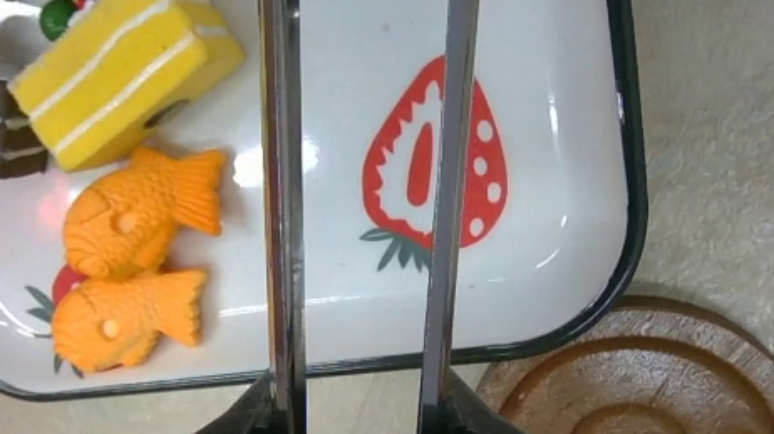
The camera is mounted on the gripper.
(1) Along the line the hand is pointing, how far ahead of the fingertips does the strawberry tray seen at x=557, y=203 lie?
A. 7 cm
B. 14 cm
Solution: A.
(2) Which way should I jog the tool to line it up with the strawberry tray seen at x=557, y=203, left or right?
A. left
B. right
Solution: B.
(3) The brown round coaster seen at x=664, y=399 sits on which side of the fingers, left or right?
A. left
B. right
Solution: B.
